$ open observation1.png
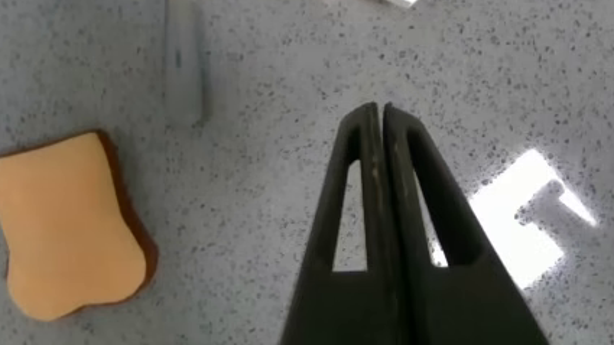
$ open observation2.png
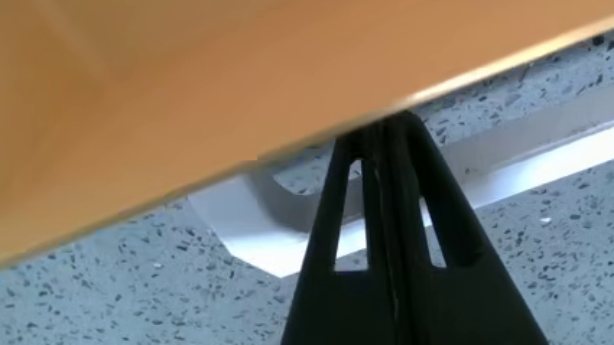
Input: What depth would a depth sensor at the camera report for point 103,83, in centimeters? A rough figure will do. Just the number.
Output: 13
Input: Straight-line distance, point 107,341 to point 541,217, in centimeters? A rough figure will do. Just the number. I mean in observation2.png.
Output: 17
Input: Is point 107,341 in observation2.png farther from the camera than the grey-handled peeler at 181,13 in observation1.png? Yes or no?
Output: no
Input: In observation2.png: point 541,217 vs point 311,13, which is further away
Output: point 541,217
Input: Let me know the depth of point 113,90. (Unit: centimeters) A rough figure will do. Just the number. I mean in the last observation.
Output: 13
